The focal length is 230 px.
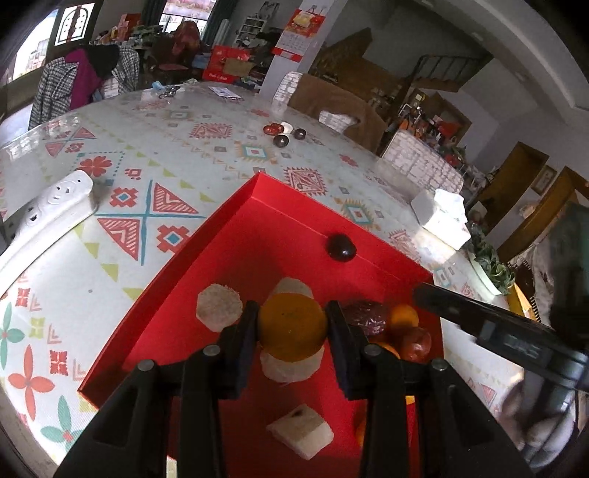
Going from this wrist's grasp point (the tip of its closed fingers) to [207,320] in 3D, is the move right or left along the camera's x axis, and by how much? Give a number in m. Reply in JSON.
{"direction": "left", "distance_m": 0.052}

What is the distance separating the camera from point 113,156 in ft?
0.645

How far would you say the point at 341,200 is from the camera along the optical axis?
32.2 cm

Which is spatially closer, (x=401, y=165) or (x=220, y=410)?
(x=220, y=410)

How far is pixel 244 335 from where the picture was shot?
0.285 ft

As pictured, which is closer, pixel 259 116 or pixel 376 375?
pixel 376 375

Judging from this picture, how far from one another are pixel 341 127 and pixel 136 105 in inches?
28.00

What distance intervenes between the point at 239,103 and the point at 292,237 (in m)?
0.457

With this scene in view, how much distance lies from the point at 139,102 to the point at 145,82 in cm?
286.2

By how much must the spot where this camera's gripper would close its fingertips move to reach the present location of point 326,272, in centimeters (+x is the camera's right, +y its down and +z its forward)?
(3.1, -1.2, 7.8)

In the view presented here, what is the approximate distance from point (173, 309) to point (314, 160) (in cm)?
34.2

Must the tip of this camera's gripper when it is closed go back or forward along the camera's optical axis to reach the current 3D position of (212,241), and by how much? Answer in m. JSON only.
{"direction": "forward", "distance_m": 0.047}

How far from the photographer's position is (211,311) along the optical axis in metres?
0.126

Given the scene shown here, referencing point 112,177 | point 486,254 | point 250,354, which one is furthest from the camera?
point 486,254

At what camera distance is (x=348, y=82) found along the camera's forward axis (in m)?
2.859

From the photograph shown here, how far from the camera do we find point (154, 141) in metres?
0.246

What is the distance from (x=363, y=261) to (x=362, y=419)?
0.535 feet

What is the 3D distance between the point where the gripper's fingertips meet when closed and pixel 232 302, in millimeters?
38

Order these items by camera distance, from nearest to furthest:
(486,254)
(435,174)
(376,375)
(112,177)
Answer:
(376,375) < (112,177) < (486,254) < (435,174)

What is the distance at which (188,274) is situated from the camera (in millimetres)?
151

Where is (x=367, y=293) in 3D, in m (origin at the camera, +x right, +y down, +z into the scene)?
(0.074, 0.045, 0.213)

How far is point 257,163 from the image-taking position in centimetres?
29.9

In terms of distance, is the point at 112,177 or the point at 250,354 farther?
the point at 112,177

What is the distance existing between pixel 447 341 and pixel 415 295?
15.0 cm

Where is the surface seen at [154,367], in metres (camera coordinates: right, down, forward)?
(-0.052, 0.045, 0.064)

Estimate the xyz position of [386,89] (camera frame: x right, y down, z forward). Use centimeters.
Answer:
(152.9, -261.0, 281.9)

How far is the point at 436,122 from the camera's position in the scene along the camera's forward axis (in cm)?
222.8
